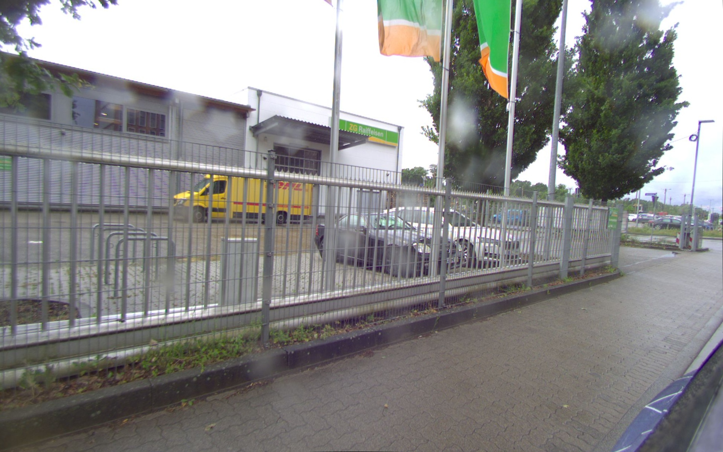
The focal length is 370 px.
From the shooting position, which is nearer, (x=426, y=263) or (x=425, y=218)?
(x=425, y=218)

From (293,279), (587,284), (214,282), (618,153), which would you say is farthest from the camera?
(618,153)

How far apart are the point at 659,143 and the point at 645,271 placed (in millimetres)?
12107

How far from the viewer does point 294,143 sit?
26534 millimetres

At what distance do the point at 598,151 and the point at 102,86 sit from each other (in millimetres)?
22382

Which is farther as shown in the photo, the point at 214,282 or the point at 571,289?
the point at 571,289

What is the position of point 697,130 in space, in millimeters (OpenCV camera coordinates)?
(17331, -4459, 19017)

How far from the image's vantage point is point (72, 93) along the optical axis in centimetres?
263

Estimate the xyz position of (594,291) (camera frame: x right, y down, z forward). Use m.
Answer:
(4.49, 1.27, 7.06)

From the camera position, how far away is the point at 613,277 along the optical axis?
843cm

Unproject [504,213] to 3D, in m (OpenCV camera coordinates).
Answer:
(2.41, -0.13, 6.10)

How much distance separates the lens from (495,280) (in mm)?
6052

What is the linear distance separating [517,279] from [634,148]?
16.9 m

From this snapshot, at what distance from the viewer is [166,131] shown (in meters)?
21.3

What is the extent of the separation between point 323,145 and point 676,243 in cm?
2204

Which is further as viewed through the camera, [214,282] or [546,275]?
[546,275]

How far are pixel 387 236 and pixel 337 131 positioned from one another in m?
1.28

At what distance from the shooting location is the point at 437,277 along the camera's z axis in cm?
681

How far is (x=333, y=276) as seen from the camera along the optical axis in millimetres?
7222

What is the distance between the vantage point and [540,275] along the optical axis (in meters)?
6.76

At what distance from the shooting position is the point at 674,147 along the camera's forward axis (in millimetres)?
18510

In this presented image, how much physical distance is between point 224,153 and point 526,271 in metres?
21.0

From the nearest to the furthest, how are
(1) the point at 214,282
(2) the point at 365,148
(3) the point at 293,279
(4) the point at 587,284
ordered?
(1) the point at 214,282 < (3) the point at 293,279 < (4) the point at 587,284 < (2) the point at 365,148
